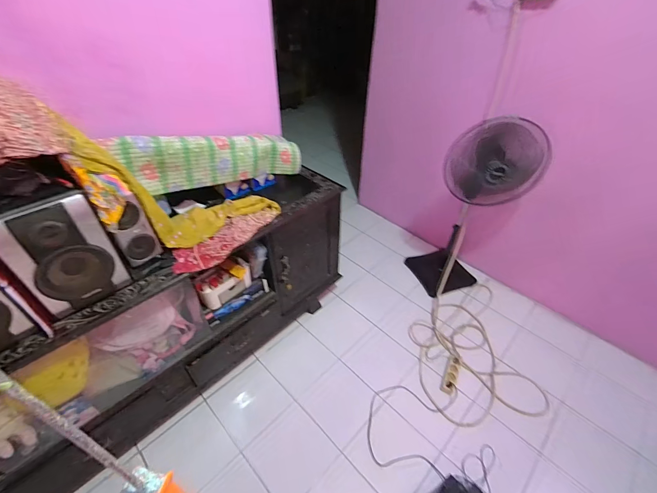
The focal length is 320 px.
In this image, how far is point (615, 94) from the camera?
0.99m

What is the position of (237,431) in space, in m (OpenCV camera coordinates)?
(-0.484, 0.989, 1.691)

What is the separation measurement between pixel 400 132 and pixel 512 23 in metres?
0.92

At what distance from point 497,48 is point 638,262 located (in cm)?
110.6

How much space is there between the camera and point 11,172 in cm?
74.6

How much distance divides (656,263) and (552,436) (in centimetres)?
81.6

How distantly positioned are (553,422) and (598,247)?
2.597ft

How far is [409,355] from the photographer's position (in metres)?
1.60

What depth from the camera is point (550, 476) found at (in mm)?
1267

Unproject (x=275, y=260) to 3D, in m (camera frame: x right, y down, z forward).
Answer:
(-0.228, 0.061, 1.366)

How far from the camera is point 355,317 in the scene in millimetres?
1794

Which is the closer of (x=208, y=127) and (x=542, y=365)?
(x=208, y=127)

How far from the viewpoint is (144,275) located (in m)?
1.04

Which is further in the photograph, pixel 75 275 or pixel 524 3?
pixel 524 3

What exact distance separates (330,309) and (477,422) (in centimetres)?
87.5

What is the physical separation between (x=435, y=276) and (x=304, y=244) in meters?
0.99

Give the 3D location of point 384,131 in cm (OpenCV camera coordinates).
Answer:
(40.9, -84.0, 231.2)

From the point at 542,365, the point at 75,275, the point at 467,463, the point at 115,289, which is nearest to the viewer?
the point at 75,275

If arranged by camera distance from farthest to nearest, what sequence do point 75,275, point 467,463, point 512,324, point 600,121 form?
point 512,324
point 467,463
point 600,121
point 75,275

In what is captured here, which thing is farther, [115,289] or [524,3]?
[524,3]

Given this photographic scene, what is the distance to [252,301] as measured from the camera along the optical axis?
4.628 ft

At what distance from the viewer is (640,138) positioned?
0.90 metres

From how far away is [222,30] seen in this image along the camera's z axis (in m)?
1.18
